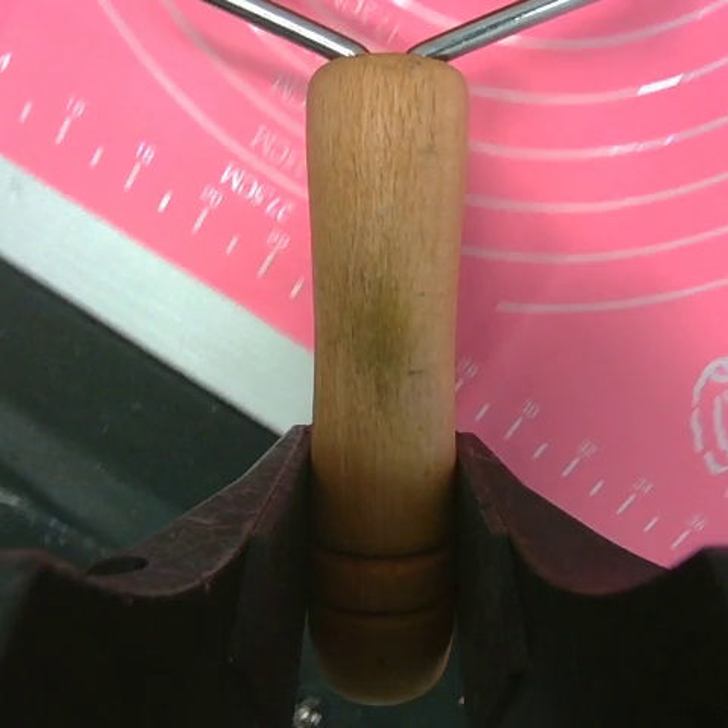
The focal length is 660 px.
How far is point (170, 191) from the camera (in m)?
0.160
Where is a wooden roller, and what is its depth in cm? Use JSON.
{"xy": [389, 97], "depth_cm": 11.0}
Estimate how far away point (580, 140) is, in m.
0.150
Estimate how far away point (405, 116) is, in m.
0.111
